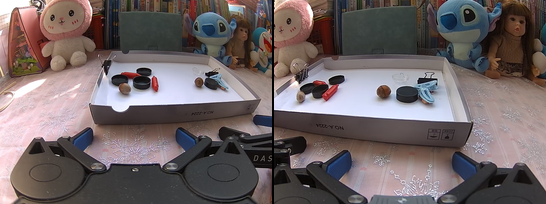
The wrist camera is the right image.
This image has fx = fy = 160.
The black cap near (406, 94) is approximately 3 centimeters in width.
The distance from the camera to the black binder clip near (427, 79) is 27 centimeters.
